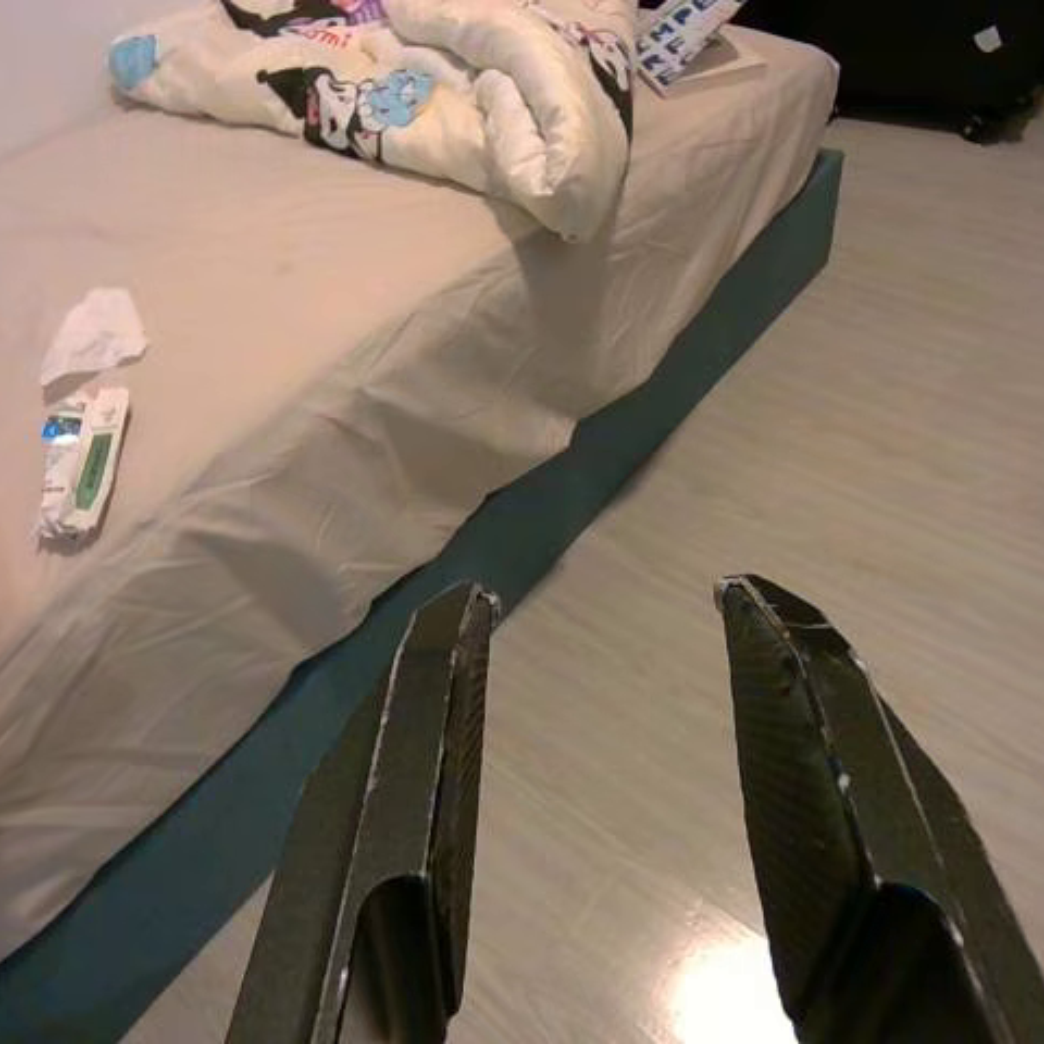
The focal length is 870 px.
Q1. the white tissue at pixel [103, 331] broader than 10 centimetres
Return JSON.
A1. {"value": false}

